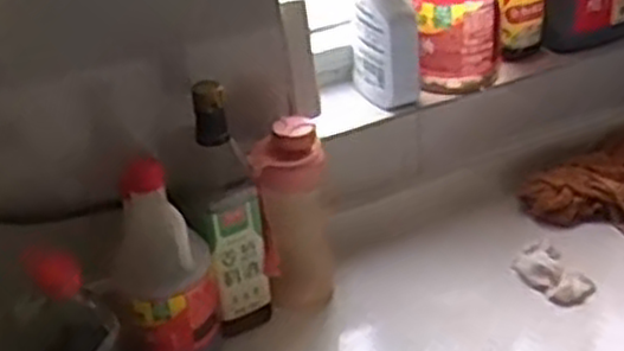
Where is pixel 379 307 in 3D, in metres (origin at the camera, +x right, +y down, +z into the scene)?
(0.090, 0.174, 1.196)

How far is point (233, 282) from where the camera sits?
34.56 inches

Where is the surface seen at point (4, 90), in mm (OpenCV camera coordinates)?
(-322, -89, 939)

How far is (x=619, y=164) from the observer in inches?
42.09

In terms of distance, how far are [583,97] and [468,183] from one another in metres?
0.186

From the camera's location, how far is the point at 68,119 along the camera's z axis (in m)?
0.953

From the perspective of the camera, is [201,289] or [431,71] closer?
[201,289]

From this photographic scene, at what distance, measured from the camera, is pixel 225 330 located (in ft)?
2.948

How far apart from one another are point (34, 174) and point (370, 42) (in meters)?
0.389

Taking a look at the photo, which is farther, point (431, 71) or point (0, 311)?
point (431, 71)

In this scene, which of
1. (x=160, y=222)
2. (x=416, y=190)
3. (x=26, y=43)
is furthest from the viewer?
(x=416, y=190)

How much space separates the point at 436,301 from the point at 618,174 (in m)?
0.293

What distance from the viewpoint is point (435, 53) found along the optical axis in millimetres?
984

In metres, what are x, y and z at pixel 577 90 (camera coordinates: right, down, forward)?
(0.326, -0.104, 1.082)

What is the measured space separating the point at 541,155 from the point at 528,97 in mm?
71

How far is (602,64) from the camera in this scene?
1.087 m

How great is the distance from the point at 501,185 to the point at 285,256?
0.980 ft

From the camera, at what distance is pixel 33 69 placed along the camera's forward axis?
36.75 inches

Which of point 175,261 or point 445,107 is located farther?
point 445,107

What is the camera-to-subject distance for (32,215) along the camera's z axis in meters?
0.979

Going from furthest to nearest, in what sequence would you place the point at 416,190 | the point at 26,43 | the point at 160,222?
the point at 416,190 → the point at 26,43 → the point at 160,222

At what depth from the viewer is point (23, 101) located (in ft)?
3.097

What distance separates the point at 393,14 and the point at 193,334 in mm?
403
